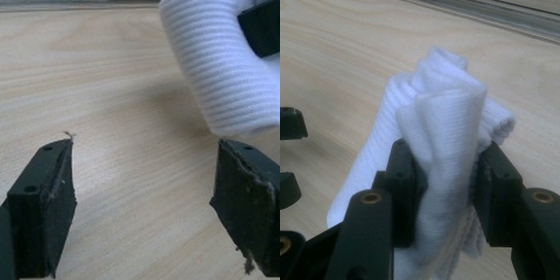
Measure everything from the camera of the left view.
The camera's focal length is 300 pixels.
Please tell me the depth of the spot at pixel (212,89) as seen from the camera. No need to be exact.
141 mm
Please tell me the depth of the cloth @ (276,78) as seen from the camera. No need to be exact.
143 mm
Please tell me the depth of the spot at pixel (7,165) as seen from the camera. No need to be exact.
128 mm
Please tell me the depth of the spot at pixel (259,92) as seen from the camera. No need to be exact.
137 mm
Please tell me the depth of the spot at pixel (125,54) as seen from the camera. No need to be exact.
205 mm
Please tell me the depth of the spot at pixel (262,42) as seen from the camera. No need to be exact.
143 mm
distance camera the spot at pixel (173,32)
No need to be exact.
146 mm
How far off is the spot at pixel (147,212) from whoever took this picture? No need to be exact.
145 mm
